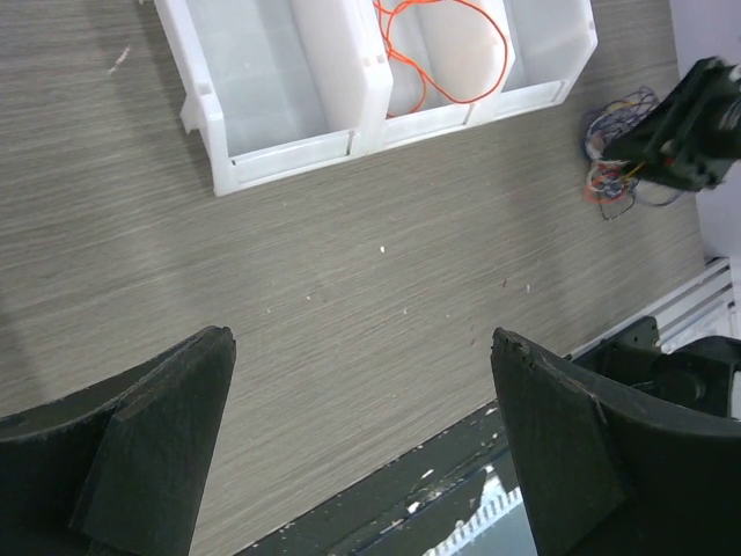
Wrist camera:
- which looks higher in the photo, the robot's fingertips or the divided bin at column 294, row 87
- the divided bin at column 294, row 87
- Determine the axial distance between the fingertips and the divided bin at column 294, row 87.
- 268 millimeters
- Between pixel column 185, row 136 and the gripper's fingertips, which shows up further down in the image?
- the gripper's fingertips
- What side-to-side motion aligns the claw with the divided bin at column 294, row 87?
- left 56 millimeters
